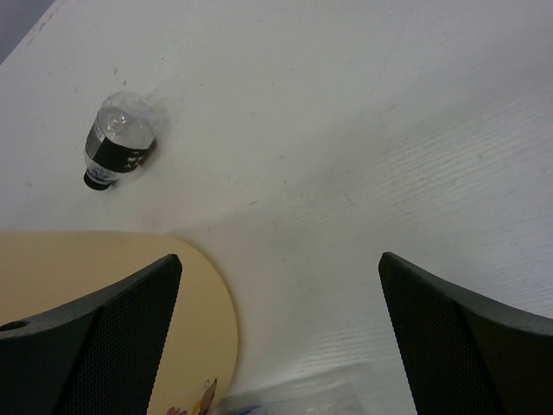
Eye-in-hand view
(1) For avoiding the dark-looking label, which lateral direction is correct for the gripper?
Solution: right
(2) To move the bottle seen at (x=122, y=136) onto the spot where the dark-looking label seen at (x=116, y=157) is, which way and how far in camera left/right, up/down and forward/back? In meters, please.
Solution: 0.015 to the left; 0.020 down; 0.018 forward
